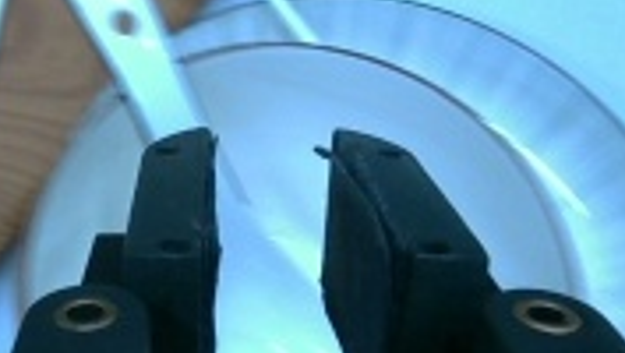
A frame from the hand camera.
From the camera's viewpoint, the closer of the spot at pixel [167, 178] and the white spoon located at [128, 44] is the spot at pixel [167, 178].
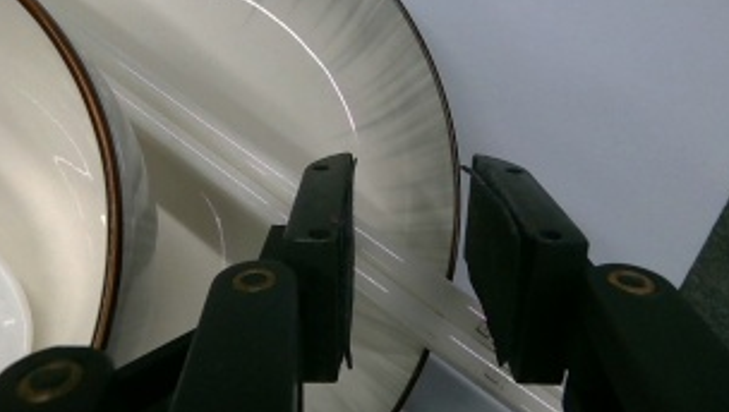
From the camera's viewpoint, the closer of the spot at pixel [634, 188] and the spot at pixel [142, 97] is the spot at pixel [142, 97].
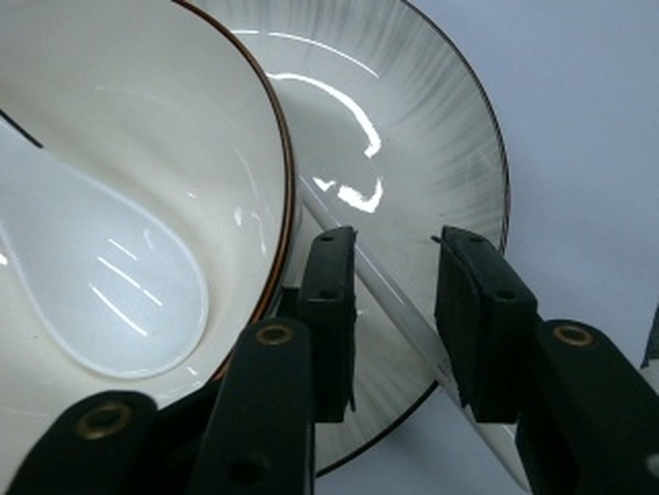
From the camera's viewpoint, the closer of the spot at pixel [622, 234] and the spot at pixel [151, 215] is the spot at pixel [151, 215].
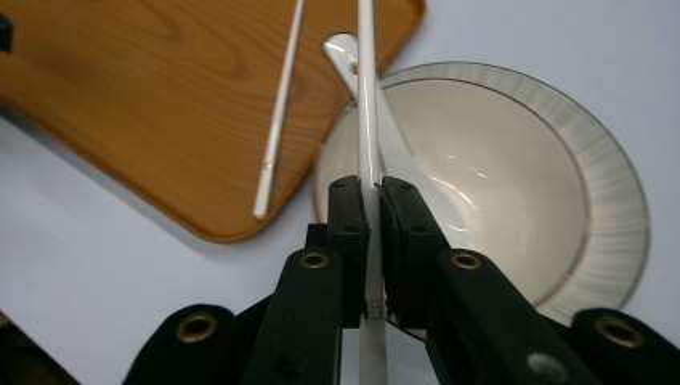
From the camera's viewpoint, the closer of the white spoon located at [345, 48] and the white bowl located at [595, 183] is the white spoon.
